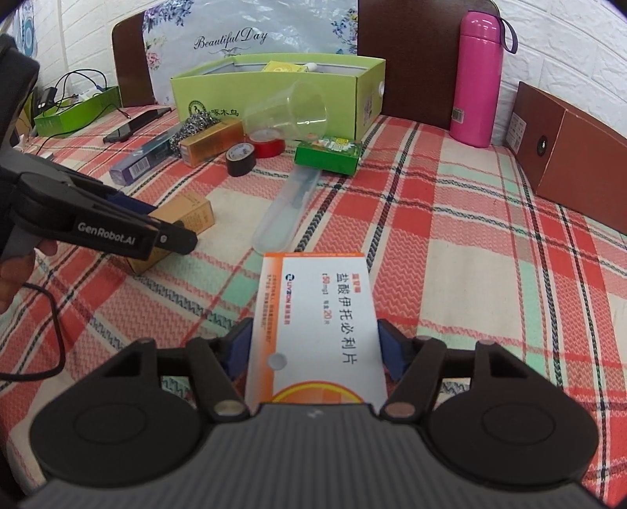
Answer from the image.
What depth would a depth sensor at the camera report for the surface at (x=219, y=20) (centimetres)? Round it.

38

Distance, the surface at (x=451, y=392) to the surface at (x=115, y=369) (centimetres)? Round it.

14

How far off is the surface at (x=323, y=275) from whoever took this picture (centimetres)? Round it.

16

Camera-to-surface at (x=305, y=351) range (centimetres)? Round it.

12

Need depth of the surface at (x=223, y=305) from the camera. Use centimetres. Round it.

18

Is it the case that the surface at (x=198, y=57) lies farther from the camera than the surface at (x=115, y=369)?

Yes

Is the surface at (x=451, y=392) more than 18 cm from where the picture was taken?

No

